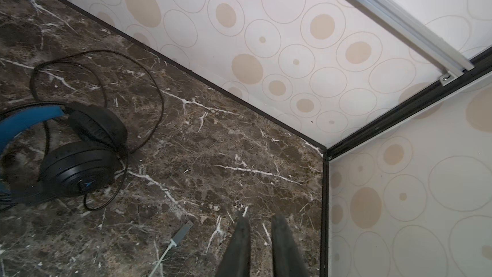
**Question:** If the robot clears objects from left to right in the image, which does it pick first, the black headphones at column 76, row 168 or the grey plug at column 182, row 232?
**Answer:** the black headphones

**Question:** Turned upside down, would this picture show the black headphones at column 76, row 168 on the gripper's right?
**Answer:** yes

